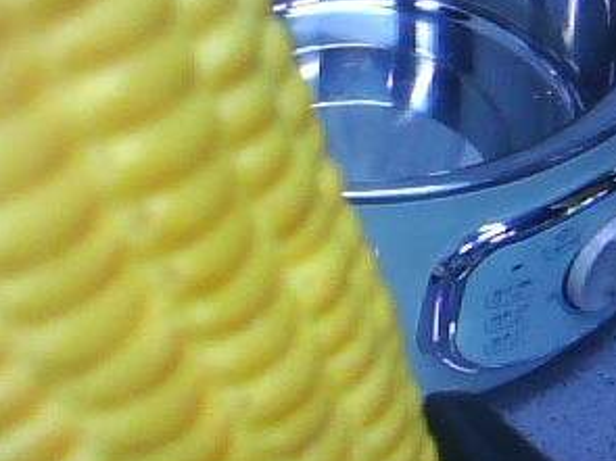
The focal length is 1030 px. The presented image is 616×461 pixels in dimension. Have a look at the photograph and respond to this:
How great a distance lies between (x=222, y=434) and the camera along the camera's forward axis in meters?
0.07

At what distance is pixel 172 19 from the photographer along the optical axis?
2.62 inches

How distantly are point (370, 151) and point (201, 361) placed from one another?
0.44 metres

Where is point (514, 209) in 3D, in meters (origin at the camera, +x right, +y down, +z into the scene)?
(0.061, -0.006, 0.315)

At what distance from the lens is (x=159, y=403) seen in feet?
0.23

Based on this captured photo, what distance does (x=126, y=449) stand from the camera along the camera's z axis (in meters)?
0.07

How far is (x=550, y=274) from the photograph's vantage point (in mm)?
340

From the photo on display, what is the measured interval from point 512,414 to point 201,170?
1.189ft

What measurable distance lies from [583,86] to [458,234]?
142 millimetres

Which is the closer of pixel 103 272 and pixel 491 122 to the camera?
pixel 103 272

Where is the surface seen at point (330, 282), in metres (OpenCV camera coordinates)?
(0.002, 0.004, 0.080)

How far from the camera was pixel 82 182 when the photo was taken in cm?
6.5

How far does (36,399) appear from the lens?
0.07 meters

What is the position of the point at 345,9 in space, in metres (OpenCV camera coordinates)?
(0.018, -0.108, 0.502)

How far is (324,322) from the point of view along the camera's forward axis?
80 millimetres

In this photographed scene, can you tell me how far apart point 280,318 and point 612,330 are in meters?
0.39

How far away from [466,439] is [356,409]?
18 mm

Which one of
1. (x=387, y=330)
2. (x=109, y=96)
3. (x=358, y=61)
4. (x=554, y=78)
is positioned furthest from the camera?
(x=358, y=61)

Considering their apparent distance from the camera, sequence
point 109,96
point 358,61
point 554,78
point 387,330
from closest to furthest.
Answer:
point 109,96, point 387,330, point 554,78, point 358,61

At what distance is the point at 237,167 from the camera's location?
0.07 meters

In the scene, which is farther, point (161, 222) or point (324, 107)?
point (324, 107)

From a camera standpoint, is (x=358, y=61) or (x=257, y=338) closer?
(x=257, y=338)
